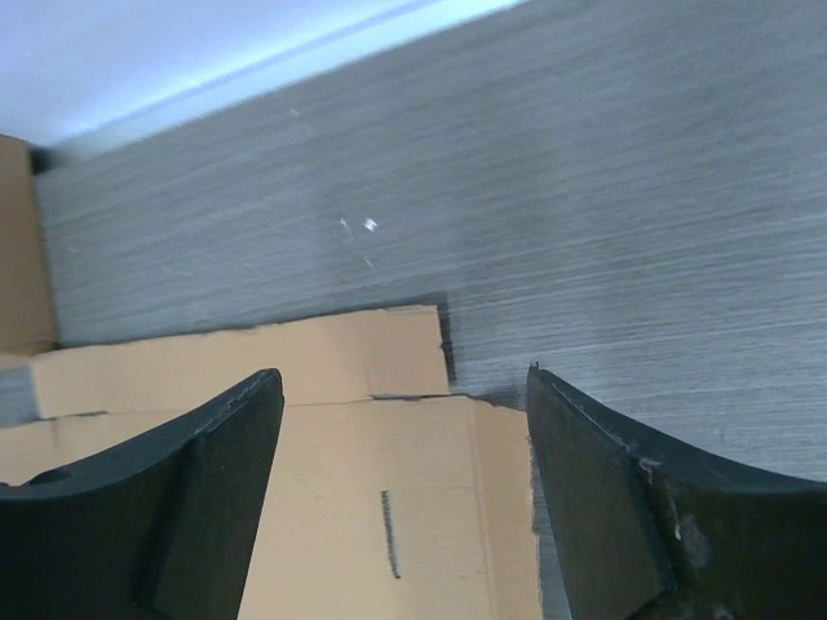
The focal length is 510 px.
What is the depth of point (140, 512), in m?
0.072
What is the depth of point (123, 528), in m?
0.068
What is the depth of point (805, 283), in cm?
24.4
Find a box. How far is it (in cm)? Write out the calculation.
Location: (27, 319)
Edges: (28, 149), (28, 357)
Size in pixels = 357 - 149 = 208 px
Real size ~ 18.3 cm
Distance from the camera = focal length * real size / size in pixels = 510 * 18.3 / 208 = 44.9 cm
